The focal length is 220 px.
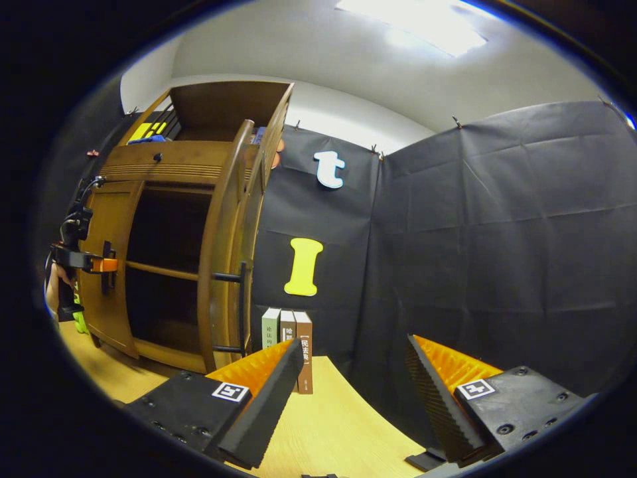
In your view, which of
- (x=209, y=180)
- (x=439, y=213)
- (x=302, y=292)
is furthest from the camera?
(x=302, y=292)

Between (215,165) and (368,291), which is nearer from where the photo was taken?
(215,165)

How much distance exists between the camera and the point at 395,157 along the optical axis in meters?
1.151

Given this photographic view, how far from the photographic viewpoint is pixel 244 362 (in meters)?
0.101

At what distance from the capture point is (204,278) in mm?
165

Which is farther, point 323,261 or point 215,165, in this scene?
point 323,261

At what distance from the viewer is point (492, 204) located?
0.570 meters

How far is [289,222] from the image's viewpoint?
1.066 m

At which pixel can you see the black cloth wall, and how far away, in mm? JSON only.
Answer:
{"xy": [510, 251], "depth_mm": 479}

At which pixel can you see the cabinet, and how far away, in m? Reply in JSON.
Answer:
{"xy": [191, 166], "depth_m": 0.446}

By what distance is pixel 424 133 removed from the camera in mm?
1976

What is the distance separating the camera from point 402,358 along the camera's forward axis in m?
0.762

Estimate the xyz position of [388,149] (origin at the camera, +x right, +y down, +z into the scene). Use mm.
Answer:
(486, -747, 1362)

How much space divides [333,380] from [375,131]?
207.1cm

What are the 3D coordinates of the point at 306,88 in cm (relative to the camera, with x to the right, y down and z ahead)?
(-19.6, -169.4, 161.9)

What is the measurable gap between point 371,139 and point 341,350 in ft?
5.881

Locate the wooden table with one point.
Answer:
(323,431)

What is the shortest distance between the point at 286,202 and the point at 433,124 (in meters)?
2.300

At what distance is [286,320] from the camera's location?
510mm

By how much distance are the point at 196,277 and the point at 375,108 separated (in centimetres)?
232.5
